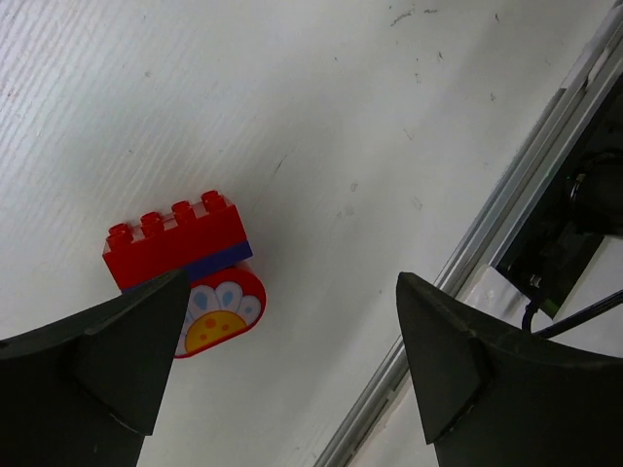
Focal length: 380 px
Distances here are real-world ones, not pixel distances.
As the crow flies, the point at 604,75 to the point at 282,314 is 32.1 cm.
In this image, the depth of the point at 514,17 is roughly 25.7 cm.
In this photo, of the point at 282,314 and the point at 30,347, the more distant one is the point at 282,314.
The camera depth at the point at 305,415 is 28.1 cm.
In this image, the depth of the point at 46,199 is roughly 18.1 cm.
The point at 604,75 appears at a camera distance of 30.7 cm.
The segment joining the point at 30,347 and the point at 46,199 has a length of 13.4 cm.
Relative to the camera, the point at 102,100 sits at a depth of 17.9 cm.
